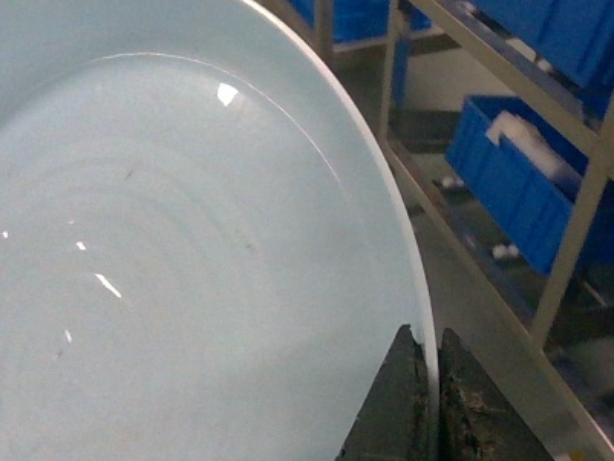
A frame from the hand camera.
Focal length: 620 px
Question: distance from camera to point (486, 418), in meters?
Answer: The z-distance from the camera to point (486, 418) is 0.076 m.

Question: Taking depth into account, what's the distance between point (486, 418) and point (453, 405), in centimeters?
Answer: The real-world distance between point (486, 418) and point (453, 405) is approximately 0.5 cm.

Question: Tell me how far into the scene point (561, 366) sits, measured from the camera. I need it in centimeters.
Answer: The depth of point (561, 366) is 98.8 cm.

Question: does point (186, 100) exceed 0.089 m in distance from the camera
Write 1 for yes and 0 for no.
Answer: 1

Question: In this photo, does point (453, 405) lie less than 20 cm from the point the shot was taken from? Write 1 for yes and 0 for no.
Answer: 1

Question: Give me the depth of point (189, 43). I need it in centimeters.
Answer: The distance from the camera to point (189, 43) is 13.7 cm.

